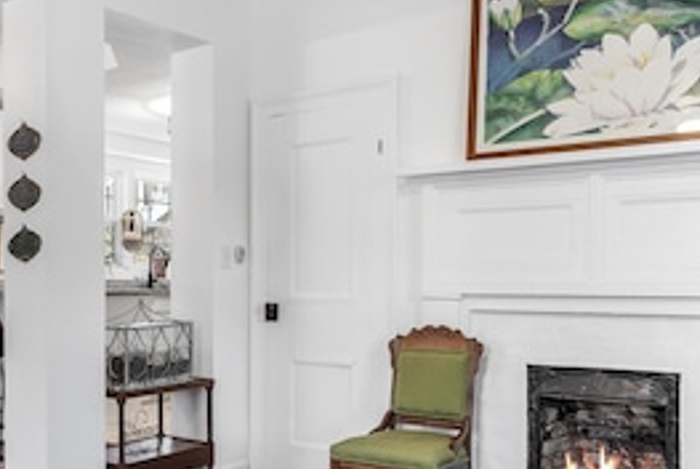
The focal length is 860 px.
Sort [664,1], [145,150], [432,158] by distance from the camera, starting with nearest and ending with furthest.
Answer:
[664,1]
[432,158]
[145,150]

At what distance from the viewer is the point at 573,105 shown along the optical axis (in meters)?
3.83

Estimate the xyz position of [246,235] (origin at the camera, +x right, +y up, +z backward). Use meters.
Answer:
(-0.60, -0.01, -4.88)

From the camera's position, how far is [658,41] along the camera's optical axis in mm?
3635

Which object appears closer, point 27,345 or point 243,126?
point 27,345

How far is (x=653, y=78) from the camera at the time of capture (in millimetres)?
3639

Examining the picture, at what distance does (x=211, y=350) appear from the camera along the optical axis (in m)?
4.71

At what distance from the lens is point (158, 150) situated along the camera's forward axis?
27.6ft

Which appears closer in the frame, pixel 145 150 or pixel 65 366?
pixel 65 366

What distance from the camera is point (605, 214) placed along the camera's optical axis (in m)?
3.74

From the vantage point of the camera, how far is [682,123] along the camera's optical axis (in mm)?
3558

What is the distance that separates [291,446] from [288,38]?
2.28m

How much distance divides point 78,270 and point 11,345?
0.46m

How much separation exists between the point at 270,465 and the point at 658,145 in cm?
269

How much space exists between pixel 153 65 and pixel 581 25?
11.3ft

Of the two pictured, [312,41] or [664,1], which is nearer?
[664,1]

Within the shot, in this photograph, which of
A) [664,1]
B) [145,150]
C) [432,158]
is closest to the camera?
[664,1]

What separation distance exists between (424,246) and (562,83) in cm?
101

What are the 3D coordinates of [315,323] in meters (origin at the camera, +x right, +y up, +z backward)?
(-0.19, -0.49, -4.66)

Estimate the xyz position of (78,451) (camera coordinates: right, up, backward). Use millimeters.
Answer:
(-1237, -986, -3821)

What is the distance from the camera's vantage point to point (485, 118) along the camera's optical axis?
13.3 feet

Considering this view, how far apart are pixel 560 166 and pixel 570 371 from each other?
90 centimetres

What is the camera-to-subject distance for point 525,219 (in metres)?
3.97
